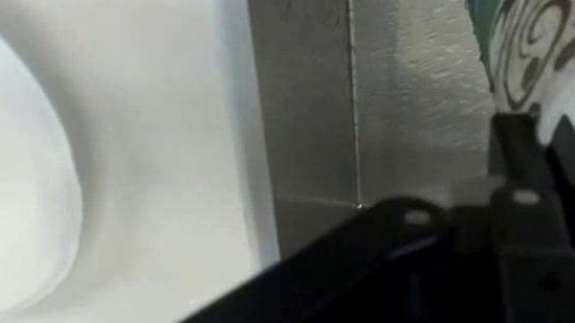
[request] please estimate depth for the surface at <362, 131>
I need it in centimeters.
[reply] 41.4 cm.
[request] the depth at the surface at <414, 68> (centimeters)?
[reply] 38.1 cm.
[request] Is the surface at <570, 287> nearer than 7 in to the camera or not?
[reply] Yes.
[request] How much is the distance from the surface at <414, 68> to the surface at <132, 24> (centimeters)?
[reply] 21.2 cm.
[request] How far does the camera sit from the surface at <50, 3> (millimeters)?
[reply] 199 mm.
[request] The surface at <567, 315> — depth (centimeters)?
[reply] 9.0 cm.
